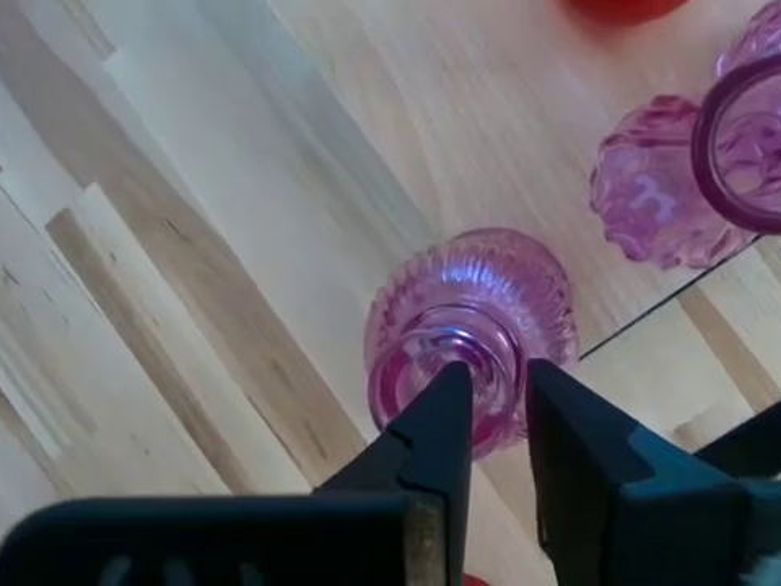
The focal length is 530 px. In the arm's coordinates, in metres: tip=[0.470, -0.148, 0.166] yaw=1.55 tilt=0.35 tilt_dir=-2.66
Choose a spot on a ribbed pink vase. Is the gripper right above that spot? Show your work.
Ribbed pink vase: pixel (474, 303)
Where the gripper would land: (528, 311)
Offset right in the picture ≈ -0.007 m
Offset up in the picture ≈ 0.015 m
Picture right, in the arm's axes = (cos(yaw), sin(yaw)) = (cos(1.55), sin(1.55)) = (0.021, 1.000)
Picture up, in the arm's axes = (-sin(yaw), cos(yaw)) = (-1.000, 0.021)
Move = offset right × picture right + offset up × picture up = -0.007 × (0.021, 1.000) + 0.015 × (-1.000, 0.021) = (-0.015, -0.007) m
New position = tip + move = (0.470, -0.148) + (-0.015, -0.007) = (0.455, -0.155) m
Length of the move = √((-0.015)² + (-0.007)²) = 0.017 m
Lined up (within 0.02 m)? 0.017 < 0.02, so yes
